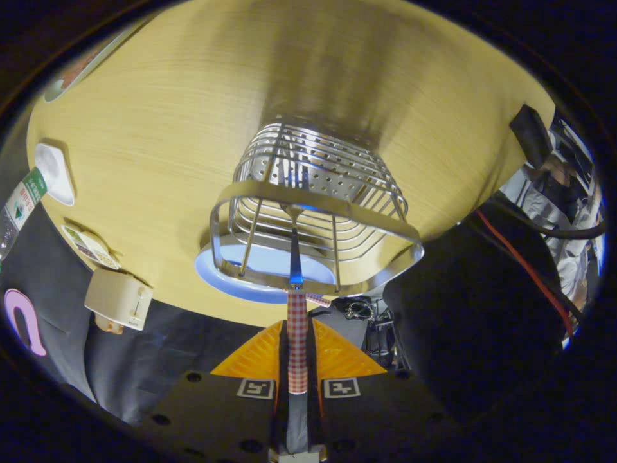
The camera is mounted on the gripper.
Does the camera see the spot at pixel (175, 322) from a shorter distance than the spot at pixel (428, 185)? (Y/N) N
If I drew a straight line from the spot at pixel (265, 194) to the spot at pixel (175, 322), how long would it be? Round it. The 3D distance between the spot at pixel (265, 194) and the spot at pixel (175, 322) comes to 0.98 m.
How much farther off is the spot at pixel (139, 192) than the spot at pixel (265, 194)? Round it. Compared with the spot at pixel (265, 194), the spot at pixel (139, 192) is farther from the lens by 0.12 m.
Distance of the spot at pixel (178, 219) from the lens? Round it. The spot at pixel (178, 219) sits 0.23 m from the camera.
